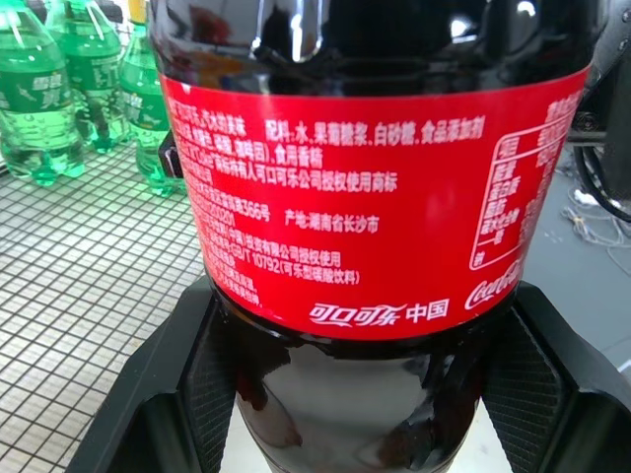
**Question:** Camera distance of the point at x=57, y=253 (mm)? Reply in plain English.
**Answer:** The point at x=57, y=253 lies at roughly 294 millimetres from the camera.

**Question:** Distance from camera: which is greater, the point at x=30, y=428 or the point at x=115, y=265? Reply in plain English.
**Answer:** Of the point at x=30, y=428 and the point at x=115, y=265, the one with the larger depth is the point at x=115, y=265.

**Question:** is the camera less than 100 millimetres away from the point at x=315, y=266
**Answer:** Yes.

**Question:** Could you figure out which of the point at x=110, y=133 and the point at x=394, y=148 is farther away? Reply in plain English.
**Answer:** Out of the point at x=110, y=133 and the point at x=394, y=148, the one further from the camera is the point at x=110, y=133.

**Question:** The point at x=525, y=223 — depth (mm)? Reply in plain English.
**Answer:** The range from the camera to the point at x=525, y=223 is 58 millimetres.

